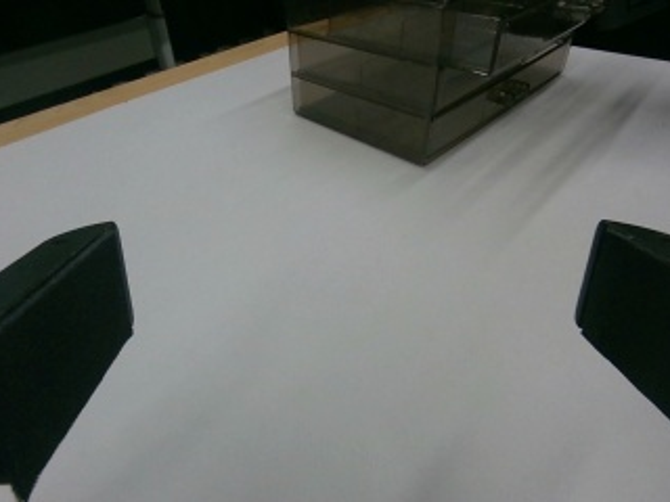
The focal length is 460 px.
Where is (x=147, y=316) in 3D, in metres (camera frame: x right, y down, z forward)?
(-0.093, 0.033, 0.222)

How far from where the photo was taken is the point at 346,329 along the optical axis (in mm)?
215

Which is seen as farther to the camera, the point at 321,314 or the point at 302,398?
the point at 321,314

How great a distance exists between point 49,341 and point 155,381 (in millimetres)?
143

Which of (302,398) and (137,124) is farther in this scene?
(137,124)

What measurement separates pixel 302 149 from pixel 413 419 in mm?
226

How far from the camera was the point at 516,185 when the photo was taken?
1.002ft

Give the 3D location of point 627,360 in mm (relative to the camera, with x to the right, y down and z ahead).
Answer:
(53, 20, 83)

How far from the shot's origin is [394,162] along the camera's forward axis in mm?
331

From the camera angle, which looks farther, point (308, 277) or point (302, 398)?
point (308, 277)

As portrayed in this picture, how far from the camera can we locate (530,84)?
1.312 ft

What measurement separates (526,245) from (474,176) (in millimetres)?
74

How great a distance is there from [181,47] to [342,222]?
1.744 meters

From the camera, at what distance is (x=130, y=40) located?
155.7 centimetres

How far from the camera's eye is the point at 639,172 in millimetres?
314

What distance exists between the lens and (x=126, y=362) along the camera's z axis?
20.1cm

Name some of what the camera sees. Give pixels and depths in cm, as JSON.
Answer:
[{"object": "box", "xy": [432, 63], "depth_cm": 27.6}]

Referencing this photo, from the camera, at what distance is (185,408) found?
0.184 m
